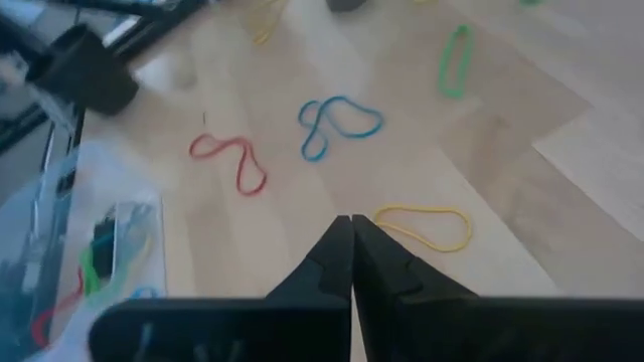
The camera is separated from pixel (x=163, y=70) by 51.5 cm.
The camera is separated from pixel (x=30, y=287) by 35.4 cm.
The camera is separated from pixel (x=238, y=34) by 46.8 cm.
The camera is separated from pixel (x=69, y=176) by 47.6 cm.
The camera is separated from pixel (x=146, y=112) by 47.1 cm.
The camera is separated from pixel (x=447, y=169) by 23.7 cm.
